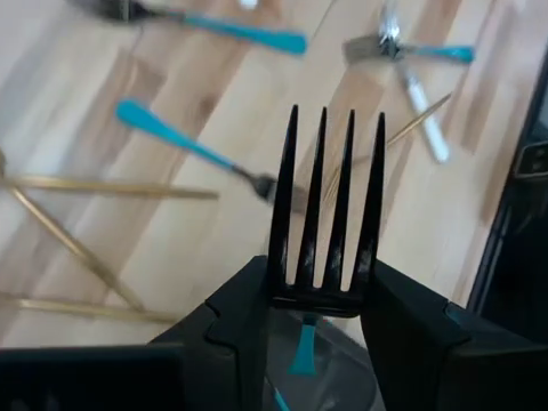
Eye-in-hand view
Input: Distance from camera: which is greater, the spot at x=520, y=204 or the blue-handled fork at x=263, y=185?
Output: the spot at x=520, y=204
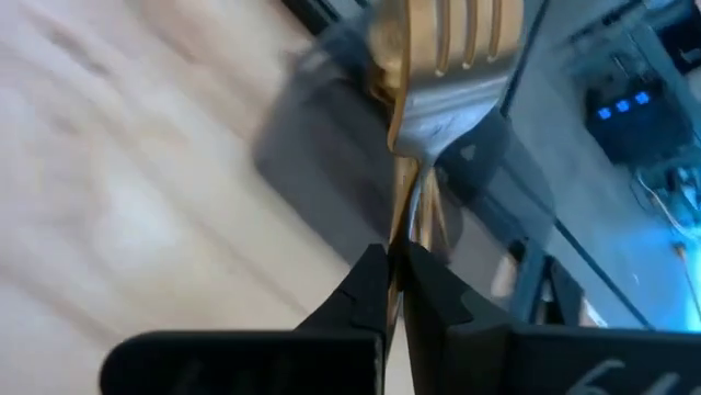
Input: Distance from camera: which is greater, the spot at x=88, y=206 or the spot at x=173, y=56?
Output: the spot at x=173, y=56
